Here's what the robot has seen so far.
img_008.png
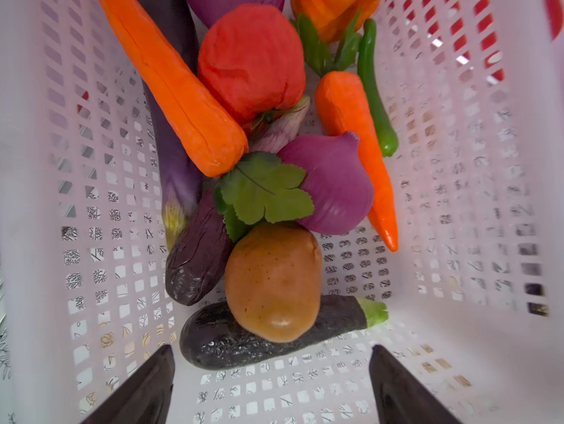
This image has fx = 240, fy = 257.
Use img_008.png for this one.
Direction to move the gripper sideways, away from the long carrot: left.
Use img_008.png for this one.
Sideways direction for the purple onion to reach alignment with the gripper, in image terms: left.
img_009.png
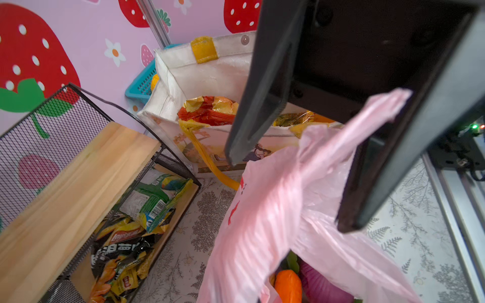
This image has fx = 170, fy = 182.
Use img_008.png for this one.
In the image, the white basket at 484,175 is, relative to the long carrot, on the right.
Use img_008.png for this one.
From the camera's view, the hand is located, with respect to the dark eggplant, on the right.
